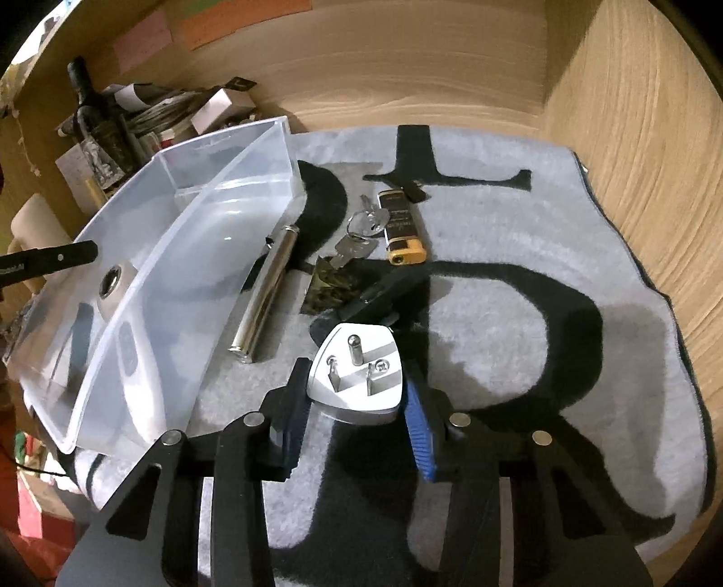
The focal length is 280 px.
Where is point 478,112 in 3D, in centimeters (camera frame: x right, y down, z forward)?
(17.7, -26.7, 30.3)

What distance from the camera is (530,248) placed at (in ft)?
0.557

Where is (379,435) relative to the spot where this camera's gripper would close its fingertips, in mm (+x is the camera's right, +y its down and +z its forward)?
(10, 24, -15)

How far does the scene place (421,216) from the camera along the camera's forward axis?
205 mm

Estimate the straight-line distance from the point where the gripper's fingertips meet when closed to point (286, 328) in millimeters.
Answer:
52

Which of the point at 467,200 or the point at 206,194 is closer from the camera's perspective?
the point at 206,194

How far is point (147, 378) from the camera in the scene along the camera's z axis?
9.7 centimetres

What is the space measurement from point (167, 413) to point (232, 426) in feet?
0.234

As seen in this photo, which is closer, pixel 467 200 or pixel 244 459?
pixel 244 459

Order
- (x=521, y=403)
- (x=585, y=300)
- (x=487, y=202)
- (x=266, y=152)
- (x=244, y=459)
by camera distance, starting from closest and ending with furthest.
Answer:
(x=244, y=459) → (x=521, y=403) → (x=585, y=300) → (x=266, y=152) → (x=487, y=202)

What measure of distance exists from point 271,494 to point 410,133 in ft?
1.209

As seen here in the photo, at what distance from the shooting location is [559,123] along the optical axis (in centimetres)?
23.0

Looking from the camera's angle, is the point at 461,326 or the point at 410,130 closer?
the point at 461,326

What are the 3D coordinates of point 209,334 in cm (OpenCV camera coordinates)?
(-8.5, 2.1, 14.7)

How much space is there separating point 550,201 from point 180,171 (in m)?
0.377

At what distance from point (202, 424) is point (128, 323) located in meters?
0.071

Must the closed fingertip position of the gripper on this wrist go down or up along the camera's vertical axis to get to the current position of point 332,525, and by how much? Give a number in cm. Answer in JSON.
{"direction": "down", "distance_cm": 5.9}

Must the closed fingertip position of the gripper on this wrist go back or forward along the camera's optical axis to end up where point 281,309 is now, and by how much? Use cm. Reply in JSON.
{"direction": "forward", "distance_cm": 3.6}

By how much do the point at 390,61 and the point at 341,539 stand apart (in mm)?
464

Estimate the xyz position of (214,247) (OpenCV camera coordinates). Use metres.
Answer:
(-0.080, -0.030, 0.144)

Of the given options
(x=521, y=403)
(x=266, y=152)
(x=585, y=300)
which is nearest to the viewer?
(x=521, y=403)

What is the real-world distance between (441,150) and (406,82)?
13.7 cm

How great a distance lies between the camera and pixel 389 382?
104 mm

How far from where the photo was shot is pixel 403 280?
150mm

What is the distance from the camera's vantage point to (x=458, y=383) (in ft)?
0.403

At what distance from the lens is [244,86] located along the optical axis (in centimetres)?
30.4

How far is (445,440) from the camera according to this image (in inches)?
2.77
